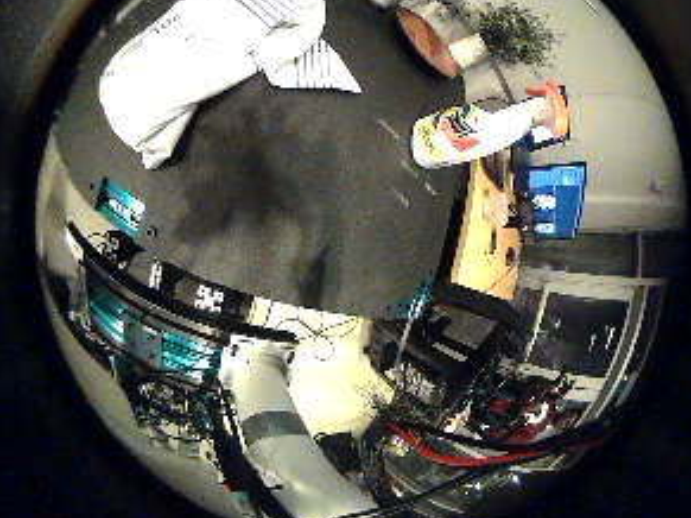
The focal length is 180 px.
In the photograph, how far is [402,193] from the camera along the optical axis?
0.293 meters

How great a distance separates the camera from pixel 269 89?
0.154 metres

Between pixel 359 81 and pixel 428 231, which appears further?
pixel 428 231

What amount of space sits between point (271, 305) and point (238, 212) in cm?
100.1

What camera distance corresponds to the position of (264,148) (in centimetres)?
17.6

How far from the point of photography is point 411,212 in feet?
1.027

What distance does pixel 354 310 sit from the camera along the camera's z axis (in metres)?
0.289

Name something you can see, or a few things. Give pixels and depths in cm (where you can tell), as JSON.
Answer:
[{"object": "orange pot", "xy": [433, 41]}, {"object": "potted plant", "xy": [509, 29]}, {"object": "blue box", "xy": [556, 200]}, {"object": "dark table", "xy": [314, 184], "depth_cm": 21.6}, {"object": "white spray bottle", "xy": [473, 136], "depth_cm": 18.2}, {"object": "white cloth", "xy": [214, 58]}]

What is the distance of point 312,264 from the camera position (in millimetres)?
237

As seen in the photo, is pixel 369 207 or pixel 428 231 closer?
pixel 369 207

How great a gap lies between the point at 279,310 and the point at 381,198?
3.399ft

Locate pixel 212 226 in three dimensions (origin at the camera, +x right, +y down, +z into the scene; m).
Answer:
(-0.148, -0.028, 0.170)

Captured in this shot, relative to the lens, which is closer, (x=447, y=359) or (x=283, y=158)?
(x=283, y=158)

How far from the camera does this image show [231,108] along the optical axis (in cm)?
14.2

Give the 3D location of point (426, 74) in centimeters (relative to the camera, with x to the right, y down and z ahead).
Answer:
(20.5, -46.8, 27.3)

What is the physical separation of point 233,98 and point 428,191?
372mm

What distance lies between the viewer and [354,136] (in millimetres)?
227

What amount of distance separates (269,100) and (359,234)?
22.5 centimetres
